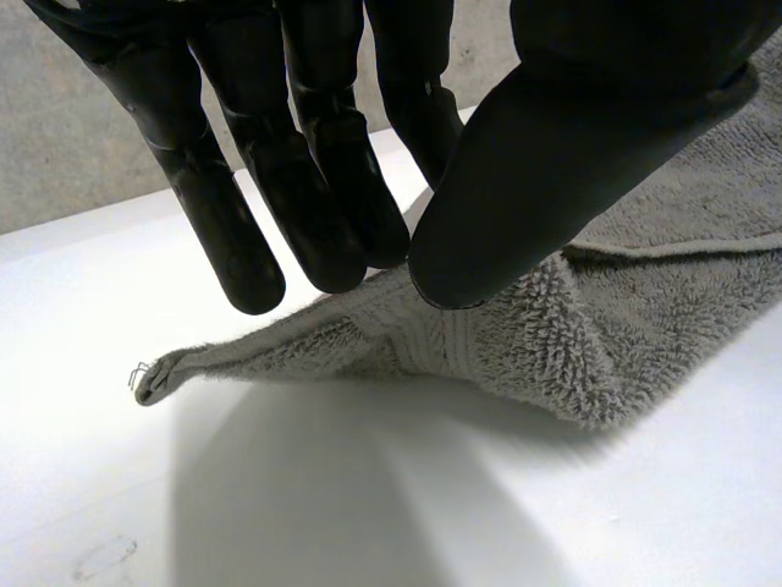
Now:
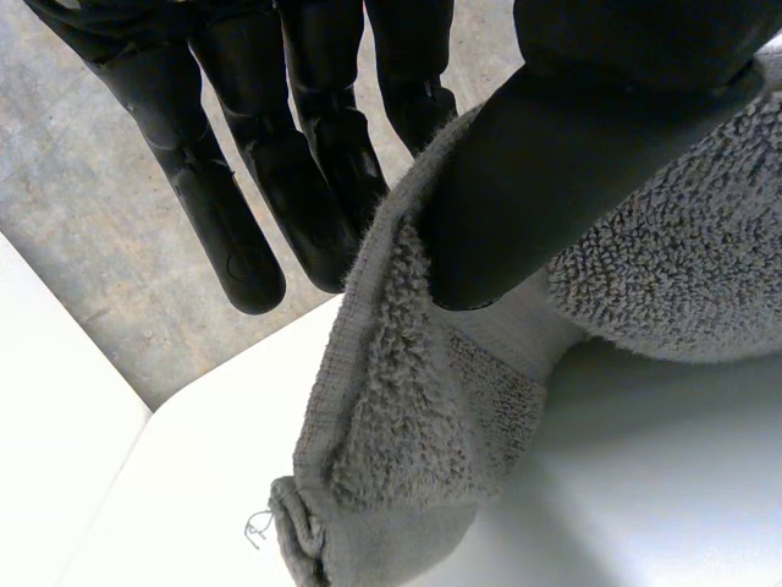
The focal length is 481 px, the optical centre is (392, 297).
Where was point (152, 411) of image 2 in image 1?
out of view
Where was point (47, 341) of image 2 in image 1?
out of view
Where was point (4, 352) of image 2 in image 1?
out of view
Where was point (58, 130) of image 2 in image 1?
out of view
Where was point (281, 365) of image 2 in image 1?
[52, 246]
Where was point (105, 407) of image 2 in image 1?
out of view
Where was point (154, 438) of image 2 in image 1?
out of view
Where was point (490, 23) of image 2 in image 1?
out of view
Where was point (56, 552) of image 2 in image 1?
out of view
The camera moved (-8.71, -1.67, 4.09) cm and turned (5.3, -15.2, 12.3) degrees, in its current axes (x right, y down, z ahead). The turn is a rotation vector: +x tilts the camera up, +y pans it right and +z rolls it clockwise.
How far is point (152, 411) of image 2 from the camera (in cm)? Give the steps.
In image 1: out of view, so can't triangulate
Estimated depth ≈ 61.8 cm
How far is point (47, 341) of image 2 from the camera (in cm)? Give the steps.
In image 1: out of view, so can't triangulate
Estimated depth ≈ 50.8 cm
